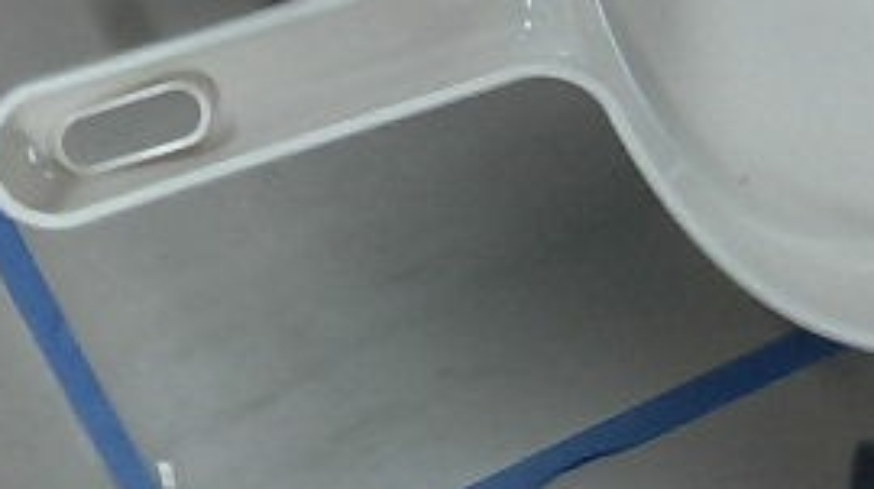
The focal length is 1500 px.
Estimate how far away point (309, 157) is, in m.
0.390
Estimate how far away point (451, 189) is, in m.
0.386
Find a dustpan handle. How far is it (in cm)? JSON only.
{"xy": [124, 131], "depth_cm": 36.6}
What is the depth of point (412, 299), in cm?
38.5
